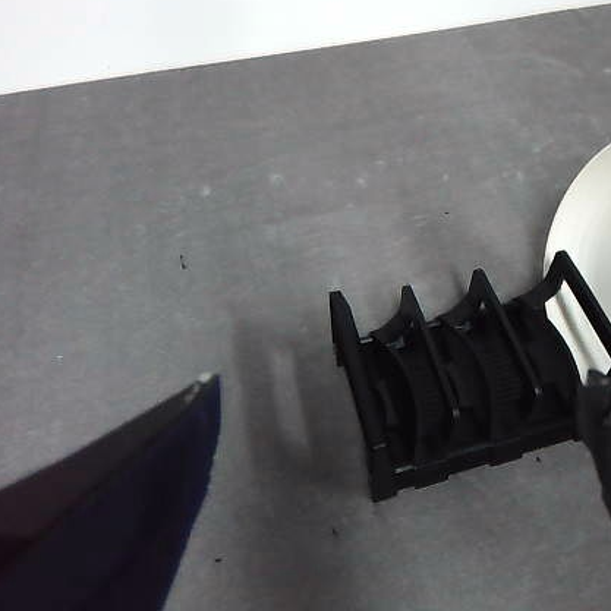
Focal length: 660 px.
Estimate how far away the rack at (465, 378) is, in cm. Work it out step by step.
Physical size: about 12.4 cm
Edges: (466, 292), (508, 460)
Size in pixels = sqrt((508 - 466)^2 + (460 - 292)^2) = 173 px
Distance = focal length * physical size / size in pixels = 660 * 12.4 / 173 = 47.3 cm
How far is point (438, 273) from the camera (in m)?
0.576
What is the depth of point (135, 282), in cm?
55.9
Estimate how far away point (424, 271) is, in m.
0.576
